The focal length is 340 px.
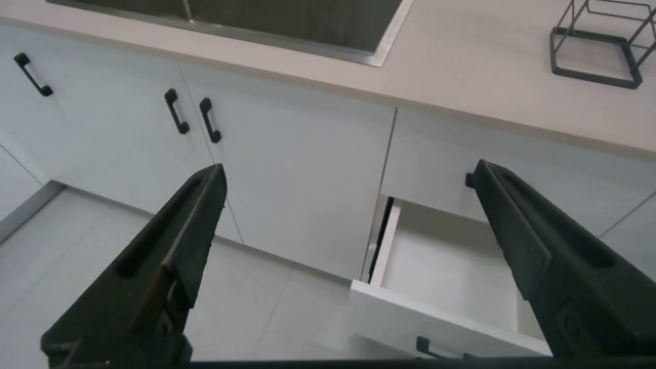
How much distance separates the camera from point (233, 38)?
1.937ft

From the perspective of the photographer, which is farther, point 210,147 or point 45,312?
point 45,312

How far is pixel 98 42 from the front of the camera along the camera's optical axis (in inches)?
23.81

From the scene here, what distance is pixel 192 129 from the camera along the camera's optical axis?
28.51 inches

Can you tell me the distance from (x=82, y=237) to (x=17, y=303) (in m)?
0.25

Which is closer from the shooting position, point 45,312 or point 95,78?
point 95,78

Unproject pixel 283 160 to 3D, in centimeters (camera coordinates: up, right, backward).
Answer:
(5.0, -7.9, -69.7)

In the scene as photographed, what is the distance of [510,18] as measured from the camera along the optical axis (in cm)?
68.3

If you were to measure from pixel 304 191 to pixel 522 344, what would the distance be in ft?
1.58

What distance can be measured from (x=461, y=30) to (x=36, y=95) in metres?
0.99

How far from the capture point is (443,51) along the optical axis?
1.930 feet

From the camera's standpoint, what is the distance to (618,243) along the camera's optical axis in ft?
1.87

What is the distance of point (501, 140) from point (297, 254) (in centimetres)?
66.5

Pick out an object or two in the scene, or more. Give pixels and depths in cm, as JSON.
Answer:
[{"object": "open drawer", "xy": [450, 268], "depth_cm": 76.6}]

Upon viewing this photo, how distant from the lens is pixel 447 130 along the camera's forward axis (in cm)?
51.1

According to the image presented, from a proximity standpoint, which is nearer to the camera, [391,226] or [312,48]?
[312,48]

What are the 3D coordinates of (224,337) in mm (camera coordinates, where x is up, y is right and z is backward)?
(-458, -290, -1012)

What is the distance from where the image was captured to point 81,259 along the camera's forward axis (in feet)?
3.77
